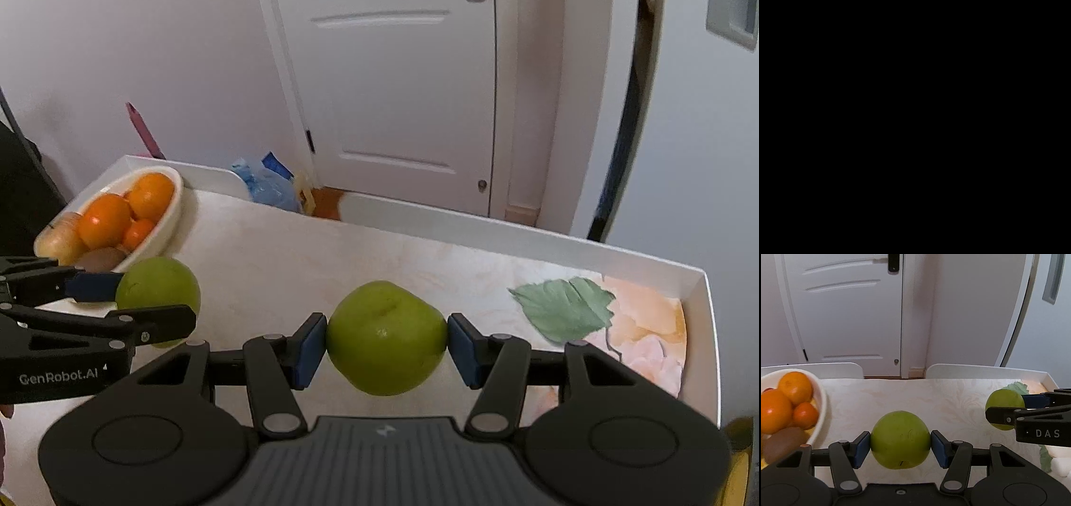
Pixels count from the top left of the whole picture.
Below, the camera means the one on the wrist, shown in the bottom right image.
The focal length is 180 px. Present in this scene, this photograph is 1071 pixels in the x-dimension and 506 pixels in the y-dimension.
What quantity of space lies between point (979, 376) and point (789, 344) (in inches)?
50.38

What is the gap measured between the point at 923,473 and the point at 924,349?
1.142 metres

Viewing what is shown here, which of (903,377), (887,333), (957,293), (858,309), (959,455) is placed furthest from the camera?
(903,377)

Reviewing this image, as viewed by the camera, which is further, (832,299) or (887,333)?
(887,333)

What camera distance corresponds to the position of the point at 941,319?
0.873m

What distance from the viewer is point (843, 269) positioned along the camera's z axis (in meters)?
0.830

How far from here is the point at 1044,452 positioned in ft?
0.682

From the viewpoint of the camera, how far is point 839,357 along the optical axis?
124.4 centimetres

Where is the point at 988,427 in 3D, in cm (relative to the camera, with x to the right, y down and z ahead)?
(10.9, 6.9, 23.9)

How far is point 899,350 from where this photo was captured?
4.143 feet

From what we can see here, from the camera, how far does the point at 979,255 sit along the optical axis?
0.387 meters

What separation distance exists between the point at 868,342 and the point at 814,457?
118.3 cm

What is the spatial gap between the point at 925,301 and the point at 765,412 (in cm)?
105.4

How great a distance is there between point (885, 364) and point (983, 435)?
117.2 cm

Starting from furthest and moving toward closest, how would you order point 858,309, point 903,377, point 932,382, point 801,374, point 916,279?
point 903,377, point 858,309, point 916,279, point 932,382, point 801,374

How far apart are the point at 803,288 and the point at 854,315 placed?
40.3 centimetres

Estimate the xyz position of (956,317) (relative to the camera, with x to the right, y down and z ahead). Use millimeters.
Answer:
(161, -247, 647)

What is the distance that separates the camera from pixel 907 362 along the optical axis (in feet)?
4.386

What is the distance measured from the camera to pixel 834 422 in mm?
222

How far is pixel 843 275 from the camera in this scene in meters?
0.854

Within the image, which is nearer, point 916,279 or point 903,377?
point 916,279

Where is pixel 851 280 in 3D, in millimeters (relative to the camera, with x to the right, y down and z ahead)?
(-367, -606, 886)

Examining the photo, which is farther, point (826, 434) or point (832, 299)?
point (832, 299)
